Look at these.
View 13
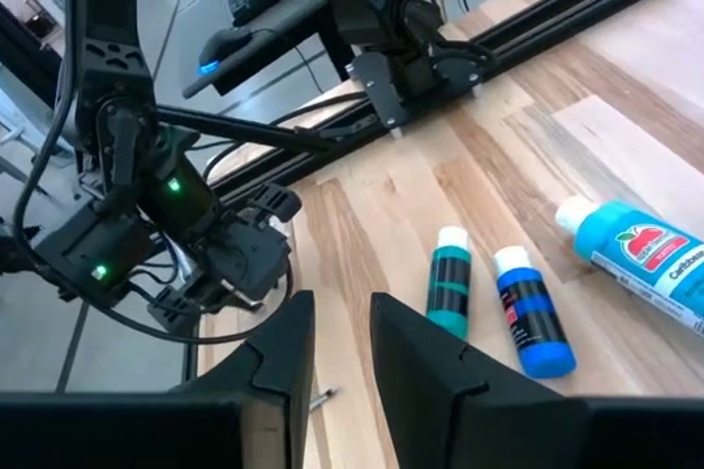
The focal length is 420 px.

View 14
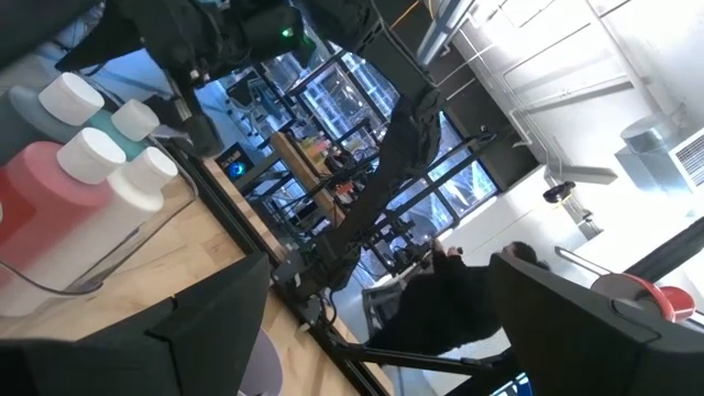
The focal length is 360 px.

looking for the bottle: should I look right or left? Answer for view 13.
right
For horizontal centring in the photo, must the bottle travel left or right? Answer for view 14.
right
